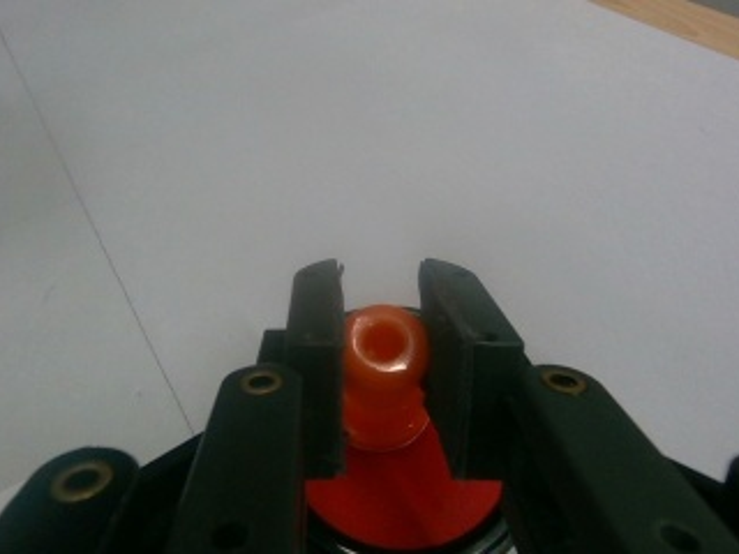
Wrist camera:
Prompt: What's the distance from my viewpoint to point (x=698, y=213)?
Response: 18.7 centimeters.

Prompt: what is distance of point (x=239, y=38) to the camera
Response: 26.7 centimeters.

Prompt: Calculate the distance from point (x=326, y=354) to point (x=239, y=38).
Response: 24.8 centimeters.

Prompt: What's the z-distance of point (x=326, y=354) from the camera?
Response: 7.4 centimeters.

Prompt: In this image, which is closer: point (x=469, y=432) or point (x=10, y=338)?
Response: Point (x=469, y=432).

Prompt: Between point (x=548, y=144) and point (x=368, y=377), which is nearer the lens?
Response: Point (x=368, y=377).

